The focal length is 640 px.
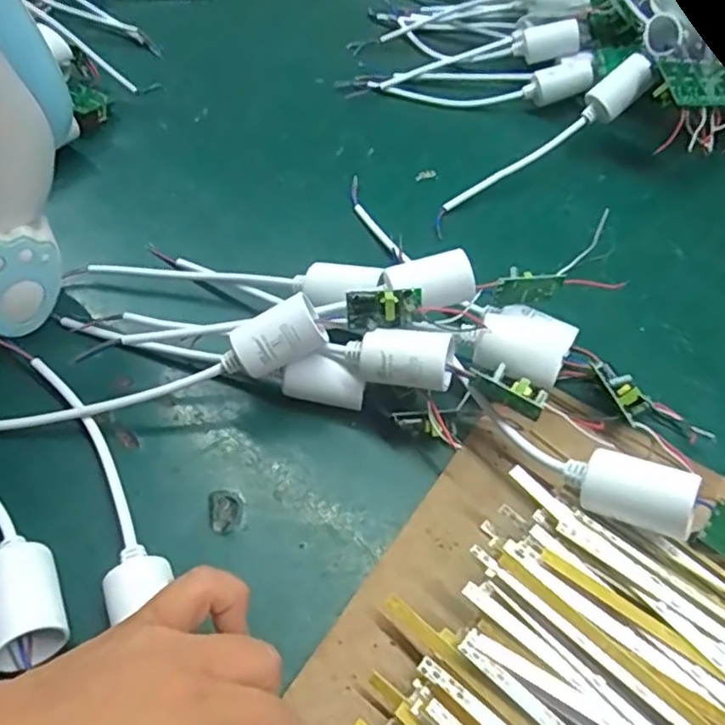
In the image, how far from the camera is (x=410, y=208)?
0.455 metres

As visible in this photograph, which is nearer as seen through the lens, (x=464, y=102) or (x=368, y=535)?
(x=368, y=535)

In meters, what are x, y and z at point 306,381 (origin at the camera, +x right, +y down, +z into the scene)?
(-0.029, 0.010, 0.332)

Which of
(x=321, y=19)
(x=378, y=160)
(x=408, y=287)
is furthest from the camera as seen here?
(x=321, y=19)

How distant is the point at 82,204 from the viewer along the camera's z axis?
1.483 ft

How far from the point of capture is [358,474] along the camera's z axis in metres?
0.325

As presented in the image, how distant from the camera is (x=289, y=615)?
0.281m

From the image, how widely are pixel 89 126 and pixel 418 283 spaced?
32.1 cm

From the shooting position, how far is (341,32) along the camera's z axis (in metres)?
0.598

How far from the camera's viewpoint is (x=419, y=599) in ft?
0.929

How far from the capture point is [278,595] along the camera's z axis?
0.286 metres

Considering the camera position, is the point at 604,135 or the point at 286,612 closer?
the point at 286,612

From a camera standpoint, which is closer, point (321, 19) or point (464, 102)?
point (464, 102)

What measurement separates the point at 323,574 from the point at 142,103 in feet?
1.336

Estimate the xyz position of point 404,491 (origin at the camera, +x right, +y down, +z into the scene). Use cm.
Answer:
(2.1, 6.4, 31.9)

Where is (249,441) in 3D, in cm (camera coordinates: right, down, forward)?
(-5.9, 4.1, 33.3)

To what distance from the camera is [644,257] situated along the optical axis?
428 mm

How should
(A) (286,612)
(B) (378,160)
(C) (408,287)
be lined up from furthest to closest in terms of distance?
(B) (378,160)
(C) (408,287)
(A) (286,612)

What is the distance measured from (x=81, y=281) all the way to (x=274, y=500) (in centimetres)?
19.6

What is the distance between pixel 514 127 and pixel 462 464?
1.055 feet

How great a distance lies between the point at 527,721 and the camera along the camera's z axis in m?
0.236

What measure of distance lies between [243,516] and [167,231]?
0.221 m

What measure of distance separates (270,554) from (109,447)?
0.102 meters
